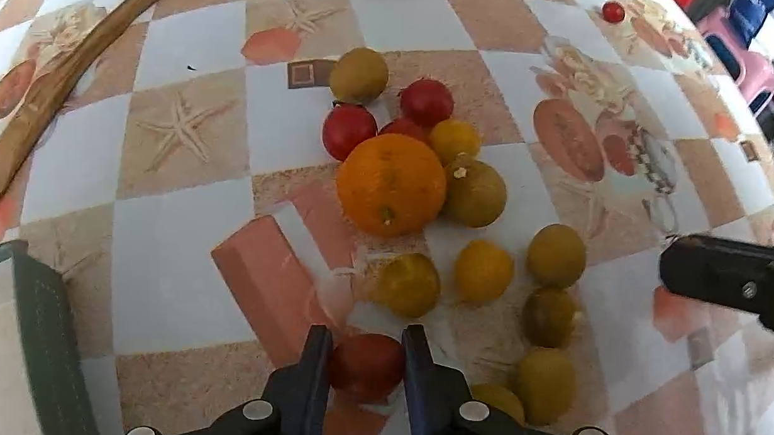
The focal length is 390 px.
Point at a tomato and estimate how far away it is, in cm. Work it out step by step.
Location: (351, 124)
Edge pixels: (323, 144), (366, 110)
Span in pixels = sqrt((366 - 323)^2 + (144 - 110)^2) = 55 px
Real span: about 2.2 cm
Distance from the camera = focal length * real span / span in pixels = 390 * 2.2 / 55 = 15.6 cm
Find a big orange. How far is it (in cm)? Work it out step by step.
Location: (389, 186)
Edge pixels: (341, 204), (441, 166)
Span in pixels = sqrt((441 - 341)^2 + (204 - 166)^2) = 107 px
Real span: about 3.6 cm
Distance from the camera = focal length * real span / span in pixels = 390 * 3.6 / 107 = 13.1 cm
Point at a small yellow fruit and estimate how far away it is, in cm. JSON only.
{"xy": [483, 268], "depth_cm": 13.0}
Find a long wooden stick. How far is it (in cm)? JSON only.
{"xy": [110, 27], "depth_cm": 17.7}
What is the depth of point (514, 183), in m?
0.165
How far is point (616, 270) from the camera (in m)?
0.154
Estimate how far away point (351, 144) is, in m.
0.147
